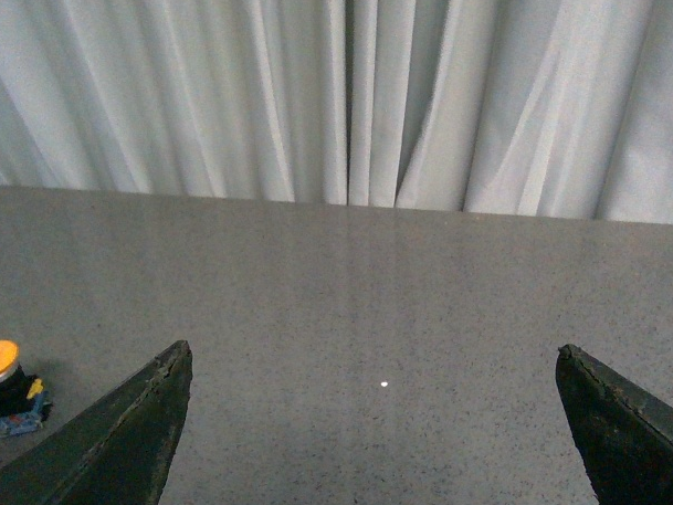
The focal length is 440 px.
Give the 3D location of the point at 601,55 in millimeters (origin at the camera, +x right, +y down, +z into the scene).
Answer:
(310, -230, 510)

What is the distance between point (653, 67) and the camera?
0.498 m

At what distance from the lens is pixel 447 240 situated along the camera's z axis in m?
0.587

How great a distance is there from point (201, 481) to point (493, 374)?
25.4cm

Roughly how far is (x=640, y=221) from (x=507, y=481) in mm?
460

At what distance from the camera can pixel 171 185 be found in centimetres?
74.8

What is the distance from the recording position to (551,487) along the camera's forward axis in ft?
0.981

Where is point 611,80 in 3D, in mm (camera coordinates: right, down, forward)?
(332, -208, 526)

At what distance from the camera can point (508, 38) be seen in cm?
49.9

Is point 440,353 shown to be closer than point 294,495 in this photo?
No

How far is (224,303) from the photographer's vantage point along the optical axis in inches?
19.20

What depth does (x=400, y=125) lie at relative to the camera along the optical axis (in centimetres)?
58.5

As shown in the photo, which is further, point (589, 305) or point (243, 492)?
point (589, 305)

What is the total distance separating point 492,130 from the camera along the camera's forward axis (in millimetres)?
561

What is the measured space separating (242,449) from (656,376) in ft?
1.166

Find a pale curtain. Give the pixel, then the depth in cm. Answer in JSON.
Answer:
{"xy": [349, 97], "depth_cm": 60.0}

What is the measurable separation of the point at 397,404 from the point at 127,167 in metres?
0.595

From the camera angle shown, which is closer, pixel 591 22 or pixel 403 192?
pixel 591 22
